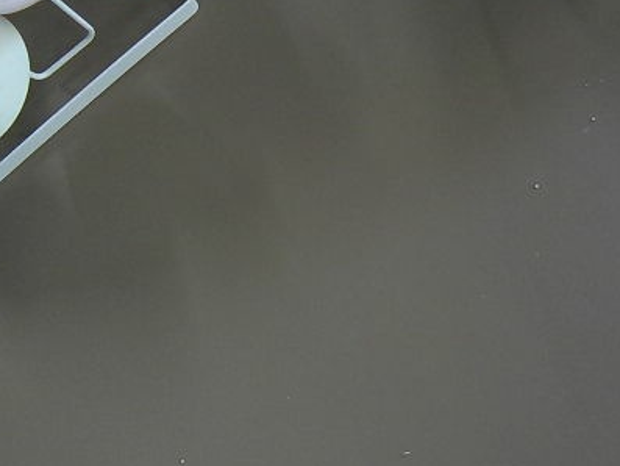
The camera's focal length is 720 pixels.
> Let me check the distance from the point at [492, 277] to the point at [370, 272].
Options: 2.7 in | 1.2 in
2.7 in
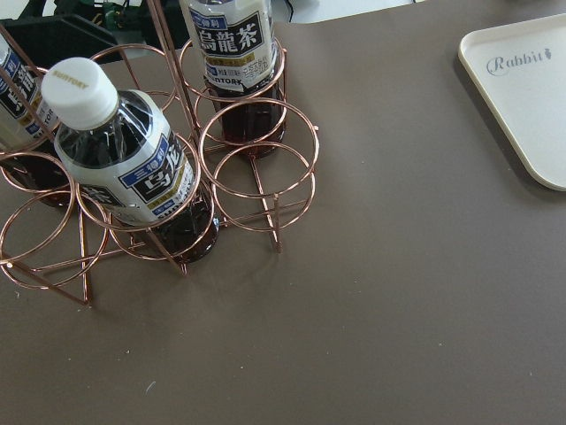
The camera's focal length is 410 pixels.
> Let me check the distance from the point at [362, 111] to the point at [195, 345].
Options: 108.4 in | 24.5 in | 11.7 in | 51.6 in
11.7 in
